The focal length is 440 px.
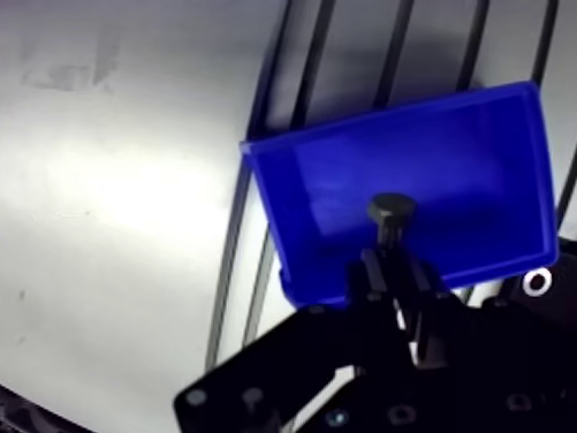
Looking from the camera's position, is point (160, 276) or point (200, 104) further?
point (160, 276)

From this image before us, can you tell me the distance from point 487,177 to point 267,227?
0.159 metres

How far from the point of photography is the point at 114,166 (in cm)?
30.7

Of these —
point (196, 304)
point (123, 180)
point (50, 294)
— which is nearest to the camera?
point (123, 180)

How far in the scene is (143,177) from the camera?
12.04 inches

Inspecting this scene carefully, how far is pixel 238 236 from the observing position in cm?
32.2

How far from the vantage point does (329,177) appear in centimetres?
29.8

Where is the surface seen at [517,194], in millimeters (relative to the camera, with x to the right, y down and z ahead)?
(145, -15, 253)

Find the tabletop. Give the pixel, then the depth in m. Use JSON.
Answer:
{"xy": [90, 230], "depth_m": 0.325}

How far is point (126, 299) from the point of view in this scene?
1.111 ft

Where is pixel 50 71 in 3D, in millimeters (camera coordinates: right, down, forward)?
(-186, -112, 294)

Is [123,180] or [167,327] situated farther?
[167,327]

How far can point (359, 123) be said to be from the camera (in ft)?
0.707

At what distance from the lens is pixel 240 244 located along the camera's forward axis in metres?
0.324

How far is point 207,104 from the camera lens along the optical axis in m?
0.285

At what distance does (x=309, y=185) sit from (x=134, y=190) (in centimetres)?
12.7

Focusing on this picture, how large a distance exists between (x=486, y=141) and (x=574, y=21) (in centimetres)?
11.4

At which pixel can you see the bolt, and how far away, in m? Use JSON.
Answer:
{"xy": [392, 211], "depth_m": 0.159}

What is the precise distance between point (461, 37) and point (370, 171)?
0.111 metres

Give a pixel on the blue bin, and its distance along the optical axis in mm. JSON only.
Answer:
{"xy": [433, 161], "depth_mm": 283}
